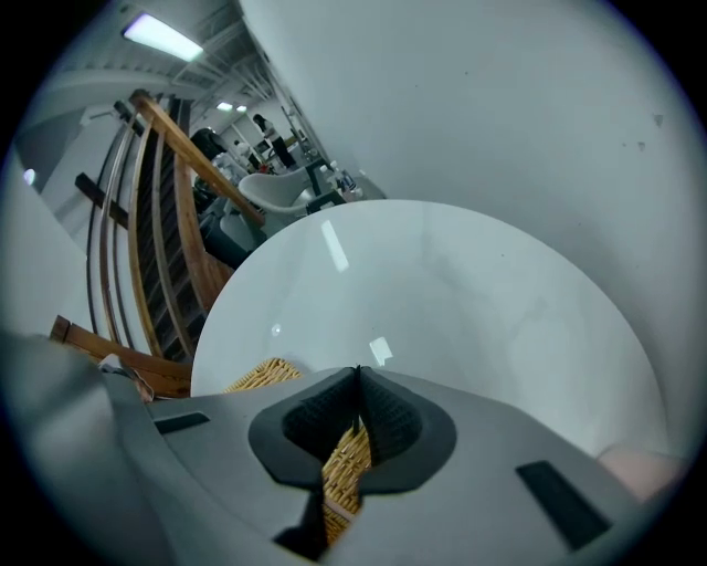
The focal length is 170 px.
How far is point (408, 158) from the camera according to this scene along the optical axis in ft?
1.250

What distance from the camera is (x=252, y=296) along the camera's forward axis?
0.255 m

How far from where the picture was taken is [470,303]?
0.131 m

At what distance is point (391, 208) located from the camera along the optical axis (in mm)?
216

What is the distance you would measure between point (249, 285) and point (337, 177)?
0.757m

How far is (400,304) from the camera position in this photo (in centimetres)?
15.7

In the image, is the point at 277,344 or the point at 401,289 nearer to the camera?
the point at 401,289

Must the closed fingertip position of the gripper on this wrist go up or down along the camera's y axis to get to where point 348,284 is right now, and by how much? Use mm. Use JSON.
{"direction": "up", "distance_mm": 52}

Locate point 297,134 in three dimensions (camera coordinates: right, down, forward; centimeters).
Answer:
(-109.4, -278.6, 240.3)

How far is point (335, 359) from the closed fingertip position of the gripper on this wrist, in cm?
5.7

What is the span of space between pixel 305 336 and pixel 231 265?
6.102ft

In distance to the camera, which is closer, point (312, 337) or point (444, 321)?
point (444, 321)

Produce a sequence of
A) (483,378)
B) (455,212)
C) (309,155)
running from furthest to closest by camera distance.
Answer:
1. (309,155)
2. (455,212)
3. (483,378)

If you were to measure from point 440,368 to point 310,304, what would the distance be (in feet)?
0.503

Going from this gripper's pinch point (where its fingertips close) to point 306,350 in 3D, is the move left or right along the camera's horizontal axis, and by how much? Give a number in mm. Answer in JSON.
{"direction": "left", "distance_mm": 48}

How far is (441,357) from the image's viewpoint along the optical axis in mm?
124

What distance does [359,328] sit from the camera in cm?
16.3

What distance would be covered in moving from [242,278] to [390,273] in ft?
0.941

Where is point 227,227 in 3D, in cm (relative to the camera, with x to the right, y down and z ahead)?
(-125.8, -55.4, 134.5)

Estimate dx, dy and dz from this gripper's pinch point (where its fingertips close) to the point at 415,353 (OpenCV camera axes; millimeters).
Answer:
(58, 6, 27)

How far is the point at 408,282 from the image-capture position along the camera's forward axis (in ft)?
0.535

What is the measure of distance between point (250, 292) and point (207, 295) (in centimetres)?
126.3

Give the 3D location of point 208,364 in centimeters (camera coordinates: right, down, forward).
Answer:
(-27.4, 14.8, 23.2)

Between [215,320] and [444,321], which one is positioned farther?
[215,320]

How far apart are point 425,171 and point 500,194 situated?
0.214m

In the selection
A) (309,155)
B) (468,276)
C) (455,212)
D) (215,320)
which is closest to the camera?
(468,276)

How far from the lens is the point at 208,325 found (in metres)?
0.280
